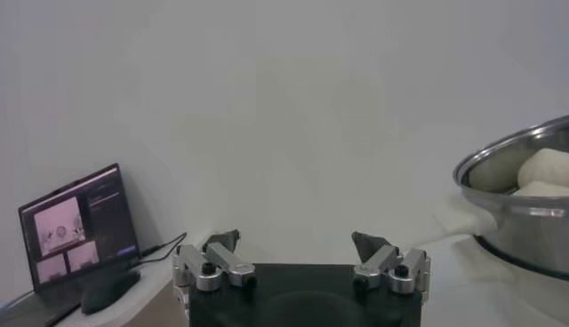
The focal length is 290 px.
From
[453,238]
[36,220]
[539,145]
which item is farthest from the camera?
[36,220]

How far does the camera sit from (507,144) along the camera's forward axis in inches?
16.16

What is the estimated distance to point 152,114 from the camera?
0.731m

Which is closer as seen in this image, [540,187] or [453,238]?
[540,187]

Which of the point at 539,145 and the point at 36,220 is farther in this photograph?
the point at 36,220

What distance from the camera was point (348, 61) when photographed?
63.5 centimetres

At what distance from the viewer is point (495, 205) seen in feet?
0.911

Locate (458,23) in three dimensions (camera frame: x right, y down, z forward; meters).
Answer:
(0.349, -0.285, 0.585)

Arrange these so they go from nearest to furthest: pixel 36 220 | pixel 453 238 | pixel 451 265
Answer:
pixel 451 265, pixel 453 238, pixel 36 220

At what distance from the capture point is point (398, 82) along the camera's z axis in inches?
24.52

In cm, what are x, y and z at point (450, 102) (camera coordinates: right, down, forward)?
(34.5, -13.0, 61.0)

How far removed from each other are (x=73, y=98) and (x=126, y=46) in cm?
20.7

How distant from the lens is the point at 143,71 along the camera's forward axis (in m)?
0.720

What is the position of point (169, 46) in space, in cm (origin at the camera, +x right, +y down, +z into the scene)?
(-28.1, -28.4, 70.0)

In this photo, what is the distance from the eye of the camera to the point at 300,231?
705 mm

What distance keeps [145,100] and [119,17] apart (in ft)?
0.689

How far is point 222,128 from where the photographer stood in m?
0.705

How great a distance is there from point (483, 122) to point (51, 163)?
1.087 metres

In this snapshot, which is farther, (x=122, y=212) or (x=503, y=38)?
(x=122, y=212)

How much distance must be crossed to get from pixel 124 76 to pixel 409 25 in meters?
0.677

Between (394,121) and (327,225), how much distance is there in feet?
0.919

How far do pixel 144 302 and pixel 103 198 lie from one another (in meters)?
0.399

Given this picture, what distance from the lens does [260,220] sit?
0.719m
